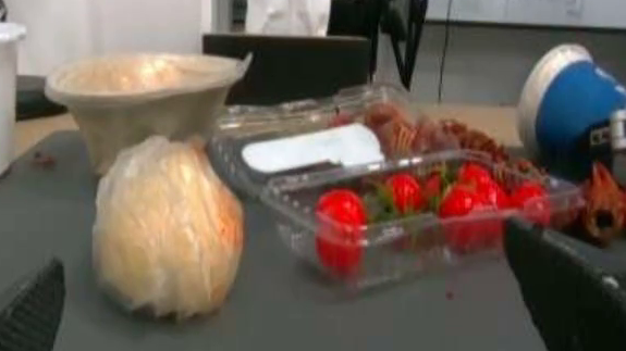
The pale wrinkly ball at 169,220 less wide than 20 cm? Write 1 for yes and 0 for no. 1
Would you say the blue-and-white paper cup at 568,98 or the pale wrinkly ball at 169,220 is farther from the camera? Of the pair the blue-and-white paper cup at 568,98 and the pale wrinkly ball at 169,220, the one farther out is the blue-and-white paper cup.
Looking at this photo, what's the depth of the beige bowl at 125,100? In camera coordinates, the beige bowl at 125,100 has a depth of 37.9 cm.
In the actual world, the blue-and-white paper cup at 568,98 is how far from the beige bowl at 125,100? The vector from the blue-and-white paper cup at 568,98 to the beige bowl at 125,100 has a length of 40.8 cm.
